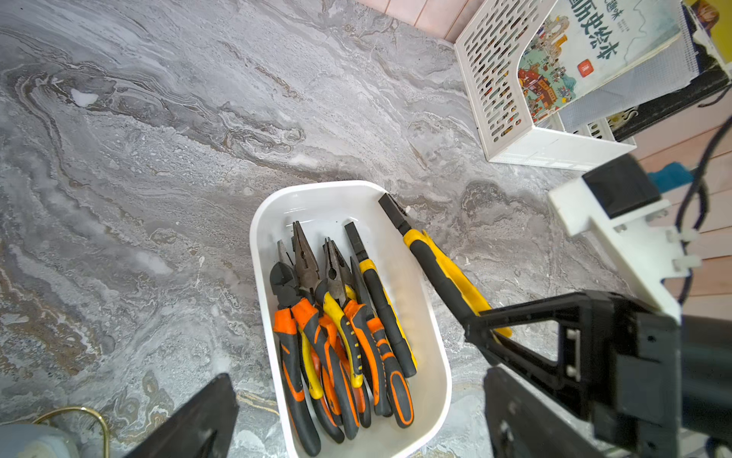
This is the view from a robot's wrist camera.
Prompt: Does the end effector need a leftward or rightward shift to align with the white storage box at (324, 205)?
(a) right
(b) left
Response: b

